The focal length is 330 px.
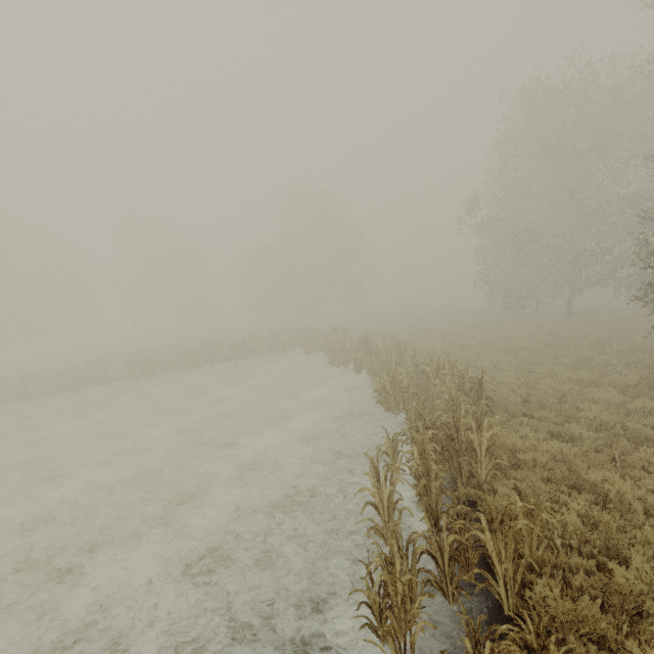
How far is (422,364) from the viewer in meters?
13.5

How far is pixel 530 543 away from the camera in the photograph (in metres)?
5.24

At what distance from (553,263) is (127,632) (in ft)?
109

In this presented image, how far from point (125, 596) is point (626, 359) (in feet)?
63.2

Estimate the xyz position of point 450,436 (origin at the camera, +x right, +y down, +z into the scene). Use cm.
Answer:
(291, 259, 771)

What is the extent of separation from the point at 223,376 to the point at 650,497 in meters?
19.9

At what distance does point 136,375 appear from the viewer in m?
21.6

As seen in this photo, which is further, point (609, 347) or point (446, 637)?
point (609, 347)

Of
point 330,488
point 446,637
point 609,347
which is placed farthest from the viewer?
point 609,347

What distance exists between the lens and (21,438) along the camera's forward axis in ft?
46.5

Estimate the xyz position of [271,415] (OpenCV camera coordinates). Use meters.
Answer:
(-2.45, 3.88, 14.37)

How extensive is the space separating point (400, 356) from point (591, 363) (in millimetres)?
8035

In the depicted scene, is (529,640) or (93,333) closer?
(529,640)

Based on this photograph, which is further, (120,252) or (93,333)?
(120,252)

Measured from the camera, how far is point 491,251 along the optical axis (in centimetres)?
2981

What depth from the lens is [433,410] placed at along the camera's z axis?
1135 centimetres

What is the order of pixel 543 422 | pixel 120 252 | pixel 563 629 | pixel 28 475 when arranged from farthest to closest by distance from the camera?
pixel 120 252
pixel 28 475
pixel 543 422
pixel 563 629

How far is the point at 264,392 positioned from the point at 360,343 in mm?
6650

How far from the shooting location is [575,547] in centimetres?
520

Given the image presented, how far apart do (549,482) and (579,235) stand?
1109 inches

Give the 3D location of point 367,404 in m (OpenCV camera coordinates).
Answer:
(1.71, 3.27, 13.84)

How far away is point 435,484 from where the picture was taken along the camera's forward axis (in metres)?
6.25
